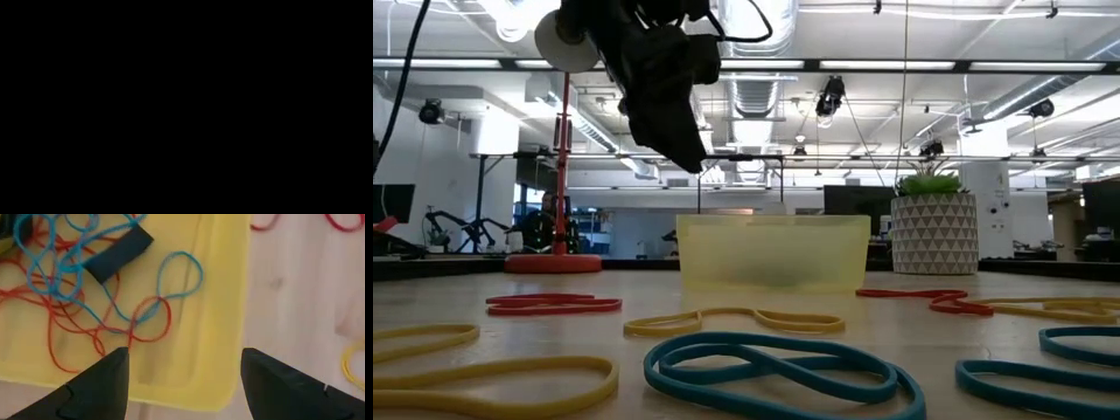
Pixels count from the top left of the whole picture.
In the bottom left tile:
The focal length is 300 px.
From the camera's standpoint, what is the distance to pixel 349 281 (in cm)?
27.4

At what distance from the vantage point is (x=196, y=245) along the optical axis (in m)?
0.25

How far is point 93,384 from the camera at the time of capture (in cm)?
7.3

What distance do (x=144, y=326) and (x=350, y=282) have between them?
189 mm

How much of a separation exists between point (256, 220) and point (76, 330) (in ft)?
0.59

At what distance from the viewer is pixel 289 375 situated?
8.4 centimetres

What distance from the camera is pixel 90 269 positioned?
211 millimetres

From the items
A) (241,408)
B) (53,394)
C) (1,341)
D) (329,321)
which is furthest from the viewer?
(329,321)

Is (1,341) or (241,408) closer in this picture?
(1,341)

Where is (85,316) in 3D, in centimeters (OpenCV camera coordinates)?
(-7.4, 0.0, 21.9)

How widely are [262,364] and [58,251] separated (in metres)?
0.19

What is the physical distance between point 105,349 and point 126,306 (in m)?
0.04

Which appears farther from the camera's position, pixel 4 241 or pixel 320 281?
pixel 320 281

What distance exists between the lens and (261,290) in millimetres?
255

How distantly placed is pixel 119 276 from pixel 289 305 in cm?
14.4

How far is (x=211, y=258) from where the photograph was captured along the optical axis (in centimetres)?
25.1

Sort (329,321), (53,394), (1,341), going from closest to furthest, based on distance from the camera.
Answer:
(53,394)
(1,341)
(329,321)

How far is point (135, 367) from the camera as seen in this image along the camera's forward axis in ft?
0.72

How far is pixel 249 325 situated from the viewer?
9.72 inches

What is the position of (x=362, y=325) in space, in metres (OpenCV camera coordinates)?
(0.156, 0.007, 0.268)

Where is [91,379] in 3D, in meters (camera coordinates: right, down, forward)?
(-0.024, 0.016, 0.077)

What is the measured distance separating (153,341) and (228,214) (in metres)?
0.13
